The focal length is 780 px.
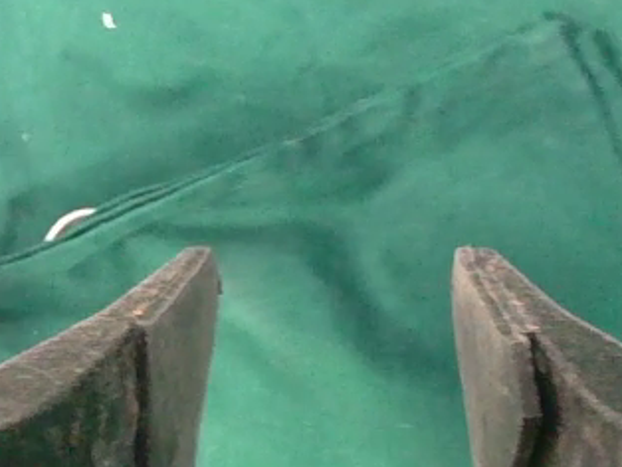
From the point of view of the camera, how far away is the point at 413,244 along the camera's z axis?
21.0 centimetres

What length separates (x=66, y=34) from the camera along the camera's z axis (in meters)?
0.27

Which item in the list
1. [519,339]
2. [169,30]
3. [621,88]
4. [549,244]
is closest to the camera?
[519,339]

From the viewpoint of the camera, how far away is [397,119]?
0.700 ft

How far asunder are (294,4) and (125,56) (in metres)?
0.07

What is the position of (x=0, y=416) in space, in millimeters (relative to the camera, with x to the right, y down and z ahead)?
(-28, 17, 75)

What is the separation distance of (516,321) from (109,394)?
0.05 metres

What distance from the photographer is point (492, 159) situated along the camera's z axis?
20.3cm

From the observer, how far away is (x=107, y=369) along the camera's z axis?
0.09 m

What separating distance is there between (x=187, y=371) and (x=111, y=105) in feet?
0.56

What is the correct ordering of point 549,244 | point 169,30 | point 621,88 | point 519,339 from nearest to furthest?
point 519,339 → point 621,88 → point 549,244 → point 169,30

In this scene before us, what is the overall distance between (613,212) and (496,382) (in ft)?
0.34

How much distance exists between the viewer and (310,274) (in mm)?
208

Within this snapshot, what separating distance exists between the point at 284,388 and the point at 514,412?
12.2 centimetres

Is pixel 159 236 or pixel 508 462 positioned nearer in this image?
pixel 508 462

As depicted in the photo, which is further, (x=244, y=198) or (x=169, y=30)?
(x=169, y=30)

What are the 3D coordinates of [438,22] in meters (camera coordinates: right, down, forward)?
(0.034, -0.056, 0.201)

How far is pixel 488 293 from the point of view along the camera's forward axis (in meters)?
0.11

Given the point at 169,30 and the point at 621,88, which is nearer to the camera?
the point at 621,88

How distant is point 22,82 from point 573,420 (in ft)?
0.88

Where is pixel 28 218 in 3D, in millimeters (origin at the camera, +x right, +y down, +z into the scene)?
(-109, -6, 312)

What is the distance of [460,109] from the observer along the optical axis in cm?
20.4

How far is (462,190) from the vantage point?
8.25 inches
